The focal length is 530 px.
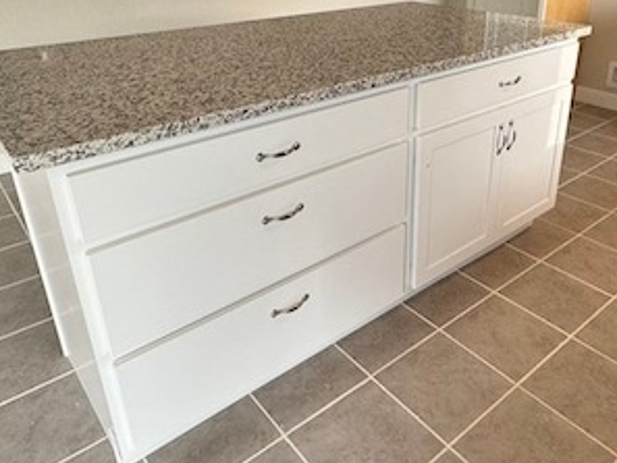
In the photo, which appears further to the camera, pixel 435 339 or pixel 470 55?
pixel 435 339

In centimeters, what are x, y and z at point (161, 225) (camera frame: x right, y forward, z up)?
(-30, 117, 2)

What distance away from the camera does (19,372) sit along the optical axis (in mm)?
1771

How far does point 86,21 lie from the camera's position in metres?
2.89

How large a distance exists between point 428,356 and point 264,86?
97 centimetres

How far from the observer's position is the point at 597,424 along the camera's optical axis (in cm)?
141

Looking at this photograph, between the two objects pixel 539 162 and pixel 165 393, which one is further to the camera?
pixel 539 162

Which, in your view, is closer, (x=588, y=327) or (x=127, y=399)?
(x=127, y=399)

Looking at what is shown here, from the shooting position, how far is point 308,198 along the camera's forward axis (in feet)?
4.50

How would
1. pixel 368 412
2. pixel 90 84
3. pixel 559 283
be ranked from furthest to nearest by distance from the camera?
pixel 559 283, pixel 368 412, pixel 90 84

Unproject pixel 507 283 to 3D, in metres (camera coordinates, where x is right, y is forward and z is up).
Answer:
(0.75, 1.93, -0.18)

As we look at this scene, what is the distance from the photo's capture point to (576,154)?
2.84m

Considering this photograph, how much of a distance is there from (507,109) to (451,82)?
337mm

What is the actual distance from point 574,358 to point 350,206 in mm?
842

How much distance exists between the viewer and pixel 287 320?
4.97 ft

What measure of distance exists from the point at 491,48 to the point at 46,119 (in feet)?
3.89

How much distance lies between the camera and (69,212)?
41.0 inches

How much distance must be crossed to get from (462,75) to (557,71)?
0.56 meters

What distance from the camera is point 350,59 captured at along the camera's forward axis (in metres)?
1.42

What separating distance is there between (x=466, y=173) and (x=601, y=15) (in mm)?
2446

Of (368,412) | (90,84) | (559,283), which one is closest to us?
(90,84)

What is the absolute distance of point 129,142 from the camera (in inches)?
40.0

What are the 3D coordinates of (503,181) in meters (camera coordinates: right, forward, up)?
(0.72, 1.87, 0.19)
